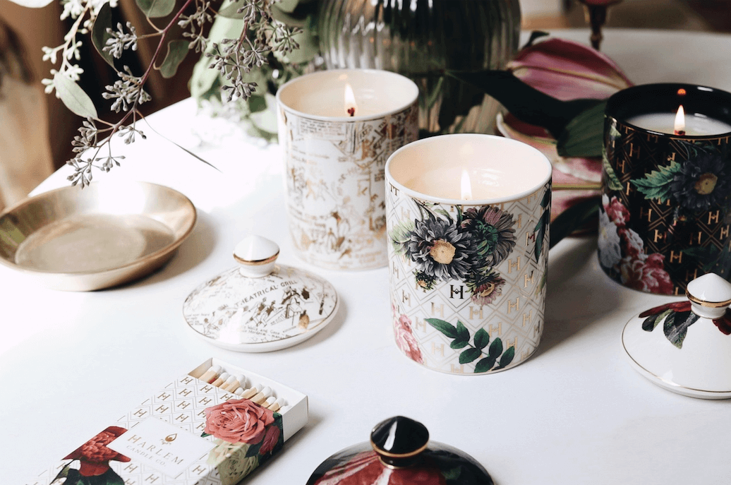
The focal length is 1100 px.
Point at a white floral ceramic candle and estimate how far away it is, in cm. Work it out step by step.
Pixel: (467, 250)
Edges: (467, 135), (467, 371)
Size in the image = 371 - 135 = 236 px
Physical size ≈ 12.9 cm
Depth = focal length · physical size / size in the image = 1100 · 12.9 / 236 = 60.1 cm
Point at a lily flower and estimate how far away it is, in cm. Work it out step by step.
Pixel: (564, 85)
Edges: (562, 39), (566, 208)
Size in the image = √((566 - 562)² + (208 - 39)²) = 169 px
Physical size ≈ 11.4 cm
Depth = focal length · physical size / size in the image = 1100 · 11.4 / 169 = 74.2 cm
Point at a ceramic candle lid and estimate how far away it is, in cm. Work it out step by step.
Pixel: (260, 303)
Edges: (183, 308), (336, 296)
Size in the image = √((336 - 183)² + (308 - 296)²) = 153 px
Physical size ≈ 9.0 cm
Depth = focal length · physical size / size in the image = 1100 · 9.0 / 153 = 64.7 cm
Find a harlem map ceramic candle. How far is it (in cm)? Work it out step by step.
Pixel: (343, 160)
Edges: (329, 268), (353, 69)
Size in the image = √((353 - 329)² + (268 - 69)²) = 200 px
Physical size ≈ 12.8 cm
Depth = focal length · physical size / size in the image = 1100 · 12.8 / 200 = 70.4 cm
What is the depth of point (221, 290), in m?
0.65
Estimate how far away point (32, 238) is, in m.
0.74
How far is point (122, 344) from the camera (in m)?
0.65
